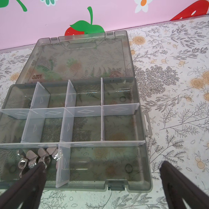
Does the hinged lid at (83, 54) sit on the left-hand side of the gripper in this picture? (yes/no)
yes
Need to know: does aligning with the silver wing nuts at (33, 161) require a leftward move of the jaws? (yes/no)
yes
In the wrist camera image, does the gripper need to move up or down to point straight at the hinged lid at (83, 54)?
up
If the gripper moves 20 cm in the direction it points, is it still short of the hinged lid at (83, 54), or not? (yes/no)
yes
